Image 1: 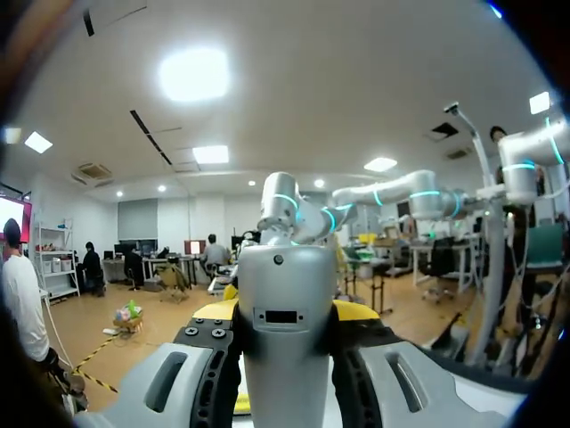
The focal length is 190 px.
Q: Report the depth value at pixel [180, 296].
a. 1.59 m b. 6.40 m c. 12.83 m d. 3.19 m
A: d.
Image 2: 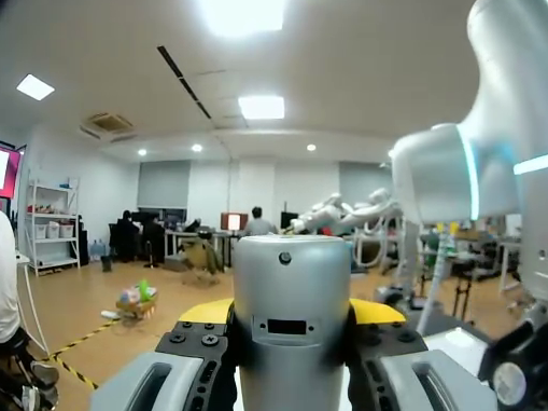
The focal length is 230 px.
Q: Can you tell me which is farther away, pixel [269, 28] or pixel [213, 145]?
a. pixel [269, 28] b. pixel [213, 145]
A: b.
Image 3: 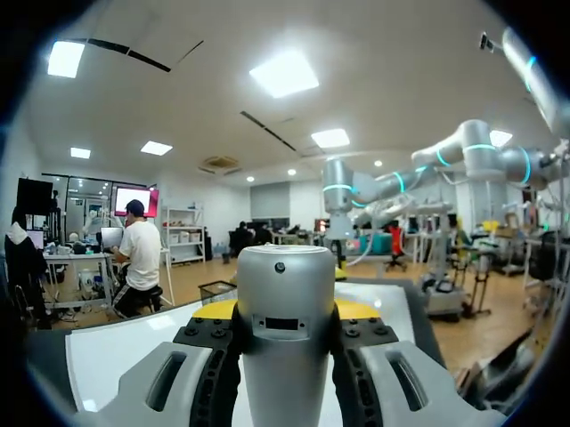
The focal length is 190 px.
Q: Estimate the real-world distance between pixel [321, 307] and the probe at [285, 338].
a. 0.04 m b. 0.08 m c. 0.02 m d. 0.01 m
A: c.
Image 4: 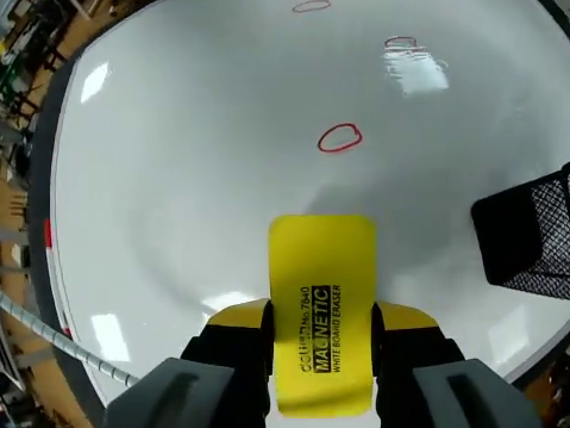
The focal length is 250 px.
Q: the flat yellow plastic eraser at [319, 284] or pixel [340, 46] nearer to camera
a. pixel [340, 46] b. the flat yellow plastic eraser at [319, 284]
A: b.
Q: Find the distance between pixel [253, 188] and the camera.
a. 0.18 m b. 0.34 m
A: a.
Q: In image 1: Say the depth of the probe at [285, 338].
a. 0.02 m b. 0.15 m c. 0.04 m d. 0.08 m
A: d.
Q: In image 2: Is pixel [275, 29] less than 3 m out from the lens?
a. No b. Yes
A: b.
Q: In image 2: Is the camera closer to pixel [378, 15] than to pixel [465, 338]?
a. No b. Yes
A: a.
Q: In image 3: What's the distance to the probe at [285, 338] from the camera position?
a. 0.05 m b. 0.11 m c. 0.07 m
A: c.
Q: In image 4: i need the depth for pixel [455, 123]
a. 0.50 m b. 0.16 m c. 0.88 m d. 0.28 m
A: b.
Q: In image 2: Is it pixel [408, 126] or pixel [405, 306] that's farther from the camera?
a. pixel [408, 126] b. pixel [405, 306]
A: a.
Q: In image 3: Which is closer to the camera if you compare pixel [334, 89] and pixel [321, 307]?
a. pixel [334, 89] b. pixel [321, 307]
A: b.
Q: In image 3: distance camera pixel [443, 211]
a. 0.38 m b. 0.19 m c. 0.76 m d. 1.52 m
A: d.
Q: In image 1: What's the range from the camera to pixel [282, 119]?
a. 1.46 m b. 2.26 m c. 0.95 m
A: b.
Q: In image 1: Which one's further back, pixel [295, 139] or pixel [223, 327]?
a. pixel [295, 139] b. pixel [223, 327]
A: a.
